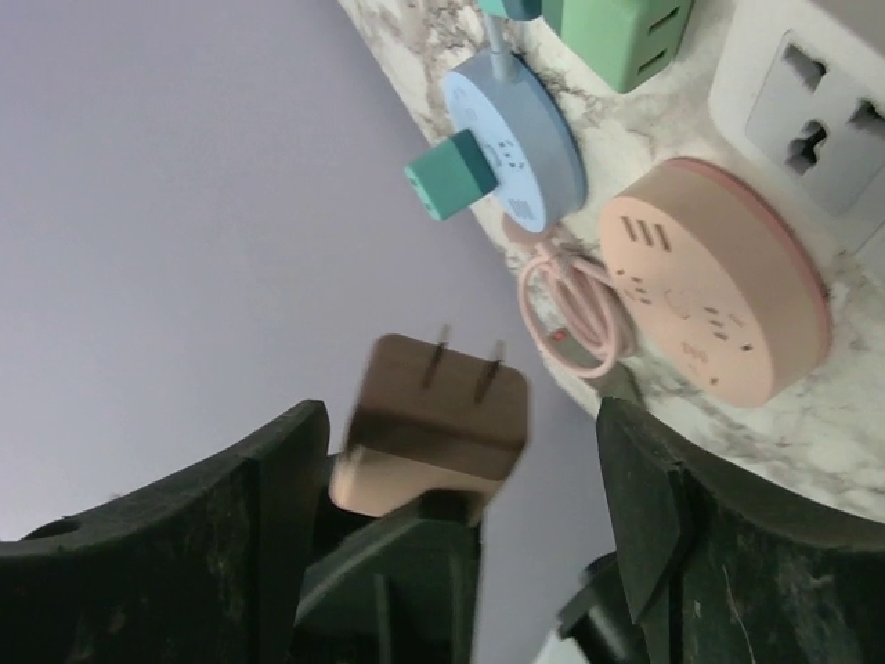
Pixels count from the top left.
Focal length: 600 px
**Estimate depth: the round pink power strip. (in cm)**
21.5cm

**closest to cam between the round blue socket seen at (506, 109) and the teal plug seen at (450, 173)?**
the round blue socket

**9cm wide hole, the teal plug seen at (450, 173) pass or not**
yep

